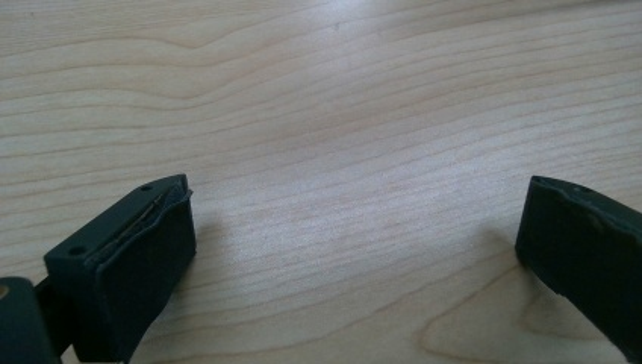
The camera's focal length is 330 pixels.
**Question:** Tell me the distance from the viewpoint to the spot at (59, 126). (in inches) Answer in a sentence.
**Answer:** Seen from the camera, the spot at (59, 126) lies at a depth of 4.6 in.

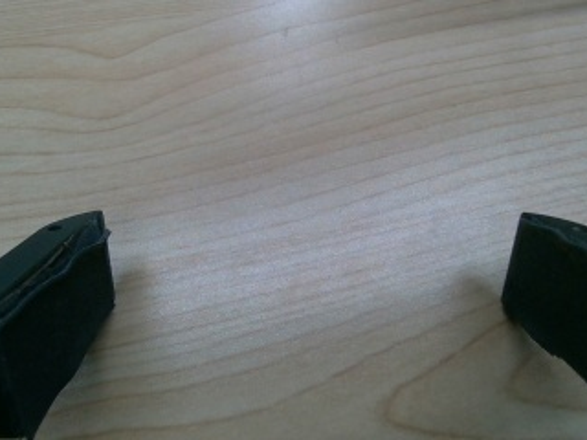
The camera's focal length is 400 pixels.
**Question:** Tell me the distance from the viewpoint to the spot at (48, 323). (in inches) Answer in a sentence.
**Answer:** Seen from the camera, the spot at (48, 323) lies at a depth of 2.4 in.

